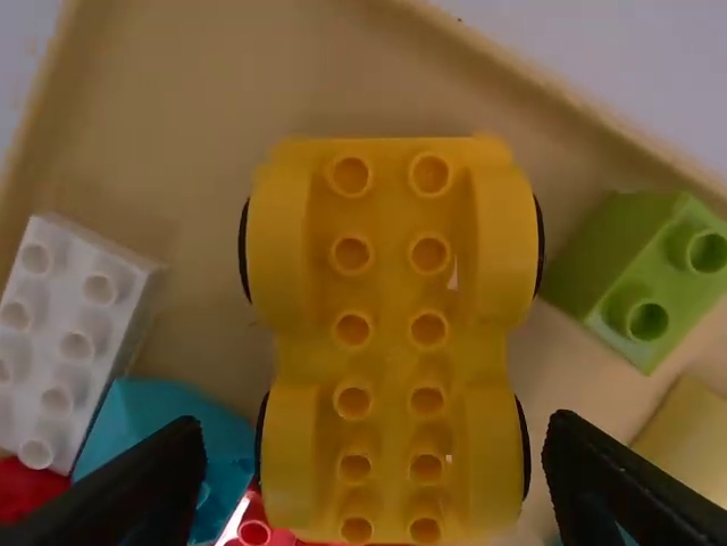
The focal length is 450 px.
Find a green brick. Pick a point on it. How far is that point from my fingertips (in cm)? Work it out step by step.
Where the fingertips would meet: at (375, 438), depth ≈ 9.5 cm
Green brick: at (642, 279), depth ≈ 9.3 cm
Ahead = object depth - fingertip depth = 9.3 - 9.5 = -0.2 cm
Right of the fingertips ≈ 5.6 cm
Down from the fingertips ≈ -3.4 cm
Total distance = √(ahead² + right² + down²) = √((-0.2)² + 5.6² + (-3.4)²) = 6.6 cm
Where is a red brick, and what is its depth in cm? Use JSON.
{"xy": [257, 529], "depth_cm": 12.3}
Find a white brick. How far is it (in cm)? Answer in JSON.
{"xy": [68, 340], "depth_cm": 11.1}
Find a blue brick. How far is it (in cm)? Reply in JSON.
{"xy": [145, 412], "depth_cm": 11.0}
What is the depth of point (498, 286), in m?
0.071
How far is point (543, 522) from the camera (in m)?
0.136
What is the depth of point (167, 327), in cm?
12.5
